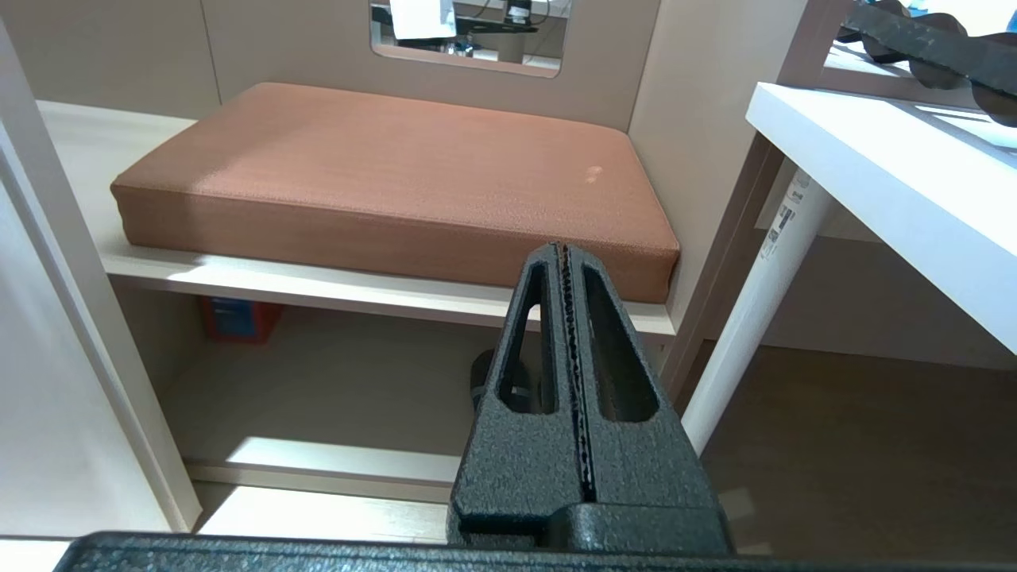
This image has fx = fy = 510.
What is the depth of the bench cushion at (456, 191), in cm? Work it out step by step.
Actual size ≈ 67.8 cm
Endpoints: (143, 156), (666, 216)
Size in pixels = sqrt((666 - 143)^2 + (216 - 156)^2) = 526 px
Distance = focal length * actual size / size in pixels = 510 * 67.8 / 526 = 65.7 cm
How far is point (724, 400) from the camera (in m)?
0.594
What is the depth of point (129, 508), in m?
0.696
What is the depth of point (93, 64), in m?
0.936
